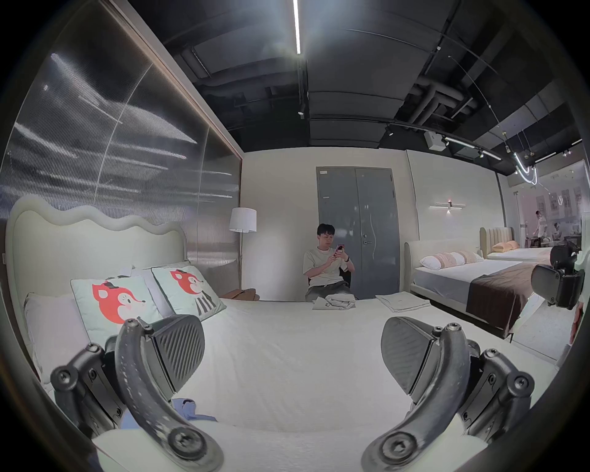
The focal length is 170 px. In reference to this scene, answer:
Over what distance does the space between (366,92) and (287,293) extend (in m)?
3.198

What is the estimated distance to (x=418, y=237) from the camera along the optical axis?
107.06 inches

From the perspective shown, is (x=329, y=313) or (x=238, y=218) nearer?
(x=329, y=313)

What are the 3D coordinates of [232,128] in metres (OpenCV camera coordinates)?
(-1.375, -2.321, 3.172)

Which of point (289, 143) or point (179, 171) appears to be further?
point (289, 143)

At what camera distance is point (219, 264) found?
2.146 m

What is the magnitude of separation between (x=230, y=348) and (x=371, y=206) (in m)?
2.905

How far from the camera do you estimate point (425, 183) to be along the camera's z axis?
274.0 cm

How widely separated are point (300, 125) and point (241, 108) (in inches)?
51.31

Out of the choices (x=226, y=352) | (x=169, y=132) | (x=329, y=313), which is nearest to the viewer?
(x=226, y=352)

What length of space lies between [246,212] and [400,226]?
8.476ft

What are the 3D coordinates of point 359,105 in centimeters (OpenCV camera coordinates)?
(86.6, -177.6, 185.2)

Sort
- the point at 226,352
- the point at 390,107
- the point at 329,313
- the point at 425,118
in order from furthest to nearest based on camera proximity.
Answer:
the point at 425,118
the point at 390,107
the point at 329,313
the point at 226,352

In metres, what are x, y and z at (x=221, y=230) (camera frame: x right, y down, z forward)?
(-1.036, -0.083, 2.301)

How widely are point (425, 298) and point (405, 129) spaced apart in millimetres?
3405

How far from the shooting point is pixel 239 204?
297.3cm

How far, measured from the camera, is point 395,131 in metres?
2.890

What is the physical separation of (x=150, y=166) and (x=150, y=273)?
0.870 metres

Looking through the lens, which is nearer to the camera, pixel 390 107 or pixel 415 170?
pixel 390 107

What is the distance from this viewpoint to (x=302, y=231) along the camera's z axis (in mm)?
2892

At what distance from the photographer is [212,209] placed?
2077 millimetres

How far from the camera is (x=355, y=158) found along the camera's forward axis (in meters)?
2.903

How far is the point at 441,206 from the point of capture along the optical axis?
2674 millimetres
